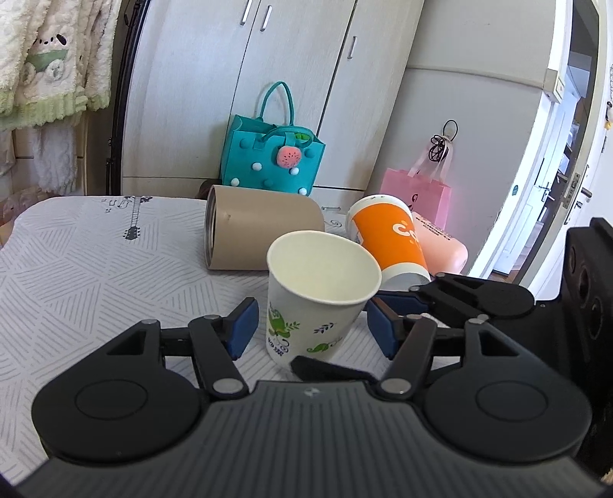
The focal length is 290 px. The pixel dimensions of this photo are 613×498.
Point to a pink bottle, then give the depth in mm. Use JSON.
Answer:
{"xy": [441, 245], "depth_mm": 337}

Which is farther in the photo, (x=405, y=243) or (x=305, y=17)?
(x=305, y=17)

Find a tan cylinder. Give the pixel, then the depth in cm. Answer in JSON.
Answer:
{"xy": [261, 238], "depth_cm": 23.1}

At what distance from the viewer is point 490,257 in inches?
32.32

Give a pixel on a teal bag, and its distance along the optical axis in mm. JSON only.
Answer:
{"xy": [272, 157], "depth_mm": 784}

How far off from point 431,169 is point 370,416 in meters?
1.02

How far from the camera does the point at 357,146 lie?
114.2 cm

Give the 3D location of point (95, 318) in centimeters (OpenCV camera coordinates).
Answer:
(-15.1, 5.8, 15.4)

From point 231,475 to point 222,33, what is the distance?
0.96m

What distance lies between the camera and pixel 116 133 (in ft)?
2.14

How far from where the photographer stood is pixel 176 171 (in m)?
0.85

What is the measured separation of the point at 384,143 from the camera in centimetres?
121.0

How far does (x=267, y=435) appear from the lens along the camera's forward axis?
4.4cm

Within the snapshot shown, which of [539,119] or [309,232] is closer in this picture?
[309,232]

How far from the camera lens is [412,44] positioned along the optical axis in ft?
3.32

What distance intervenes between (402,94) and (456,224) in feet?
2.08

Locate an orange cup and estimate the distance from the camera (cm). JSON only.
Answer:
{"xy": [391, 241], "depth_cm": 27.0}

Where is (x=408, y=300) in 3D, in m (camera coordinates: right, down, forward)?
(0.067, 0.044, 0.184)

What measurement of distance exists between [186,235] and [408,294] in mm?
221

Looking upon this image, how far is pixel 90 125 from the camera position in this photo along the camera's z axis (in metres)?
0.75

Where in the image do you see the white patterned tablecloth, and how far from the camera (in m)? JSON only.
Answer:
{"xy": [96, 268], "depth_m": 0.193}
